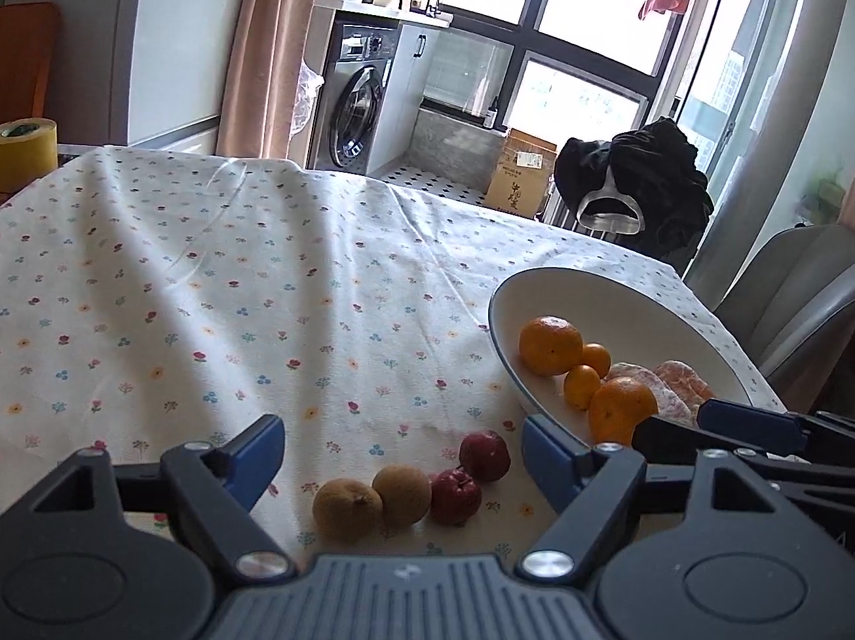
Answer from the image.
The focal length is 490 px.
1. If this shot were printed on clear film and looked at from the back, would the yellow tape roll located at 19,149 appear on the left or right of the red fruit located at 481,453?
right
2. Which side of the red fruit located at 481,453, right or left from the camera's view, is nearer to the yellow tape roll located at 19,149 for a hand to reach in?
left
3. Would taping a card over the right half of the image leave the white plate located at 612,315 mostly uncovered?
no
